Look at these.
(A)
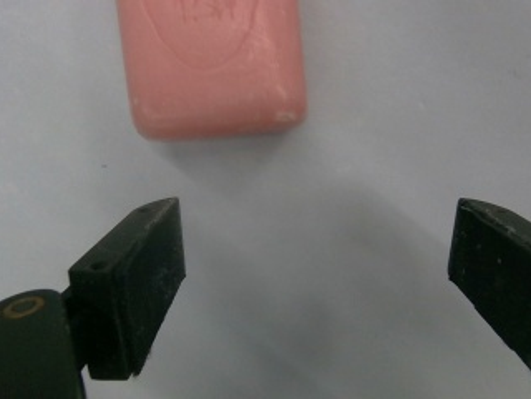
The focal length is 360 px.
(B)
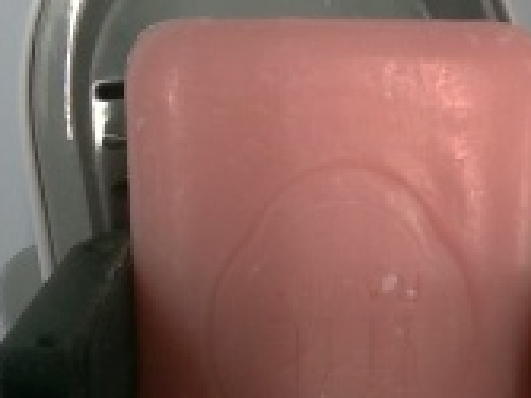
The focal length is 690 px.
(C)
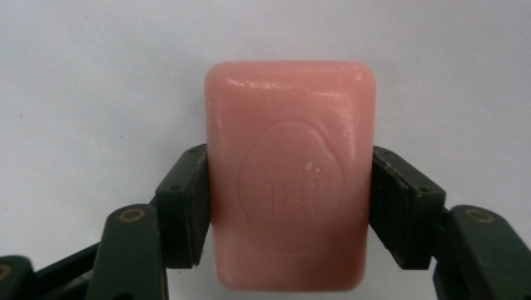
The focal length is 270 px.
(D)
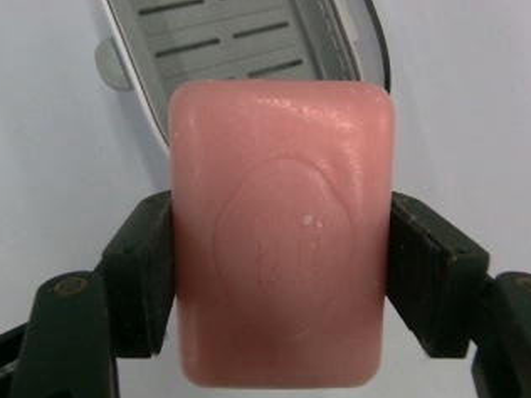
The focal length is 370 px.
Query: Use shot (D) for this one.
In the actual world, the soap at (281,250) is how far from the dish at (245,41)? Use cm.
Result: distance from the soap at (281,250) to the dish at (245,41) is roughly 12.9 cm
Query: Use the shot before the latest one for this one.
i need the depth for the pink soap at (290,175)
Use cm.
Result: The picture puts the pink soap at (290,175) at a depth of 7.5 cm.
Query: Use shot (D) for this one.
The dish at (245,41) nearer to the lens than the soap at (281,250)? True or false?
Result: false
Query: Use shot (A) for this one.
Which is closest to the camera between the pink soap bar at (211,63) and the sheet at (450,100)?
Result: Between the pink soap bar at (211,63) and the sheet at (450,100), the one closer to the camera is the pink soap bar.
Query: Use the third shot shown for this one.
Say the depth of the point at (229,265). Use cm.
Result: The camera sees the point at (229,265) at a depth of 8.0 cm.
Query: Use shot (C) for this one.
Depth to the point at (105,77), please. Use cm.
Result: The picture puts the point at (105,77) at a depth of 10.6 cm.
